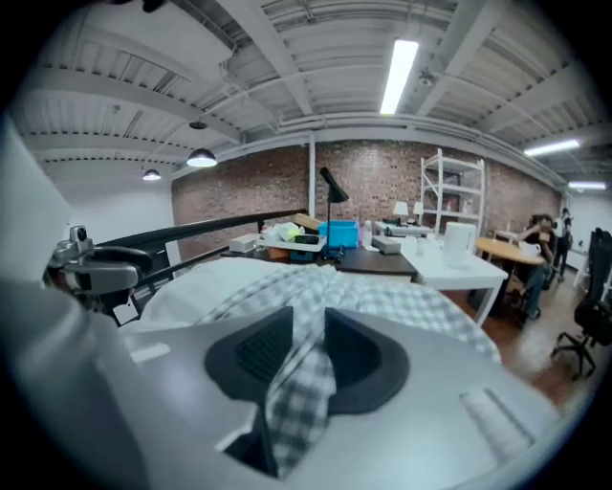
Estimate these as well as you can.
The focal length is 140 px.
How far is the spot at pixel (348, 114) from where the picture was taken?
6.2 ft

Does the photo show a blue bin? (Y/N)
Y

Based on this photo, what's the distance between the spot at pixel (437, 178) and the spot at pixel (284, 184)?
10.3 ft

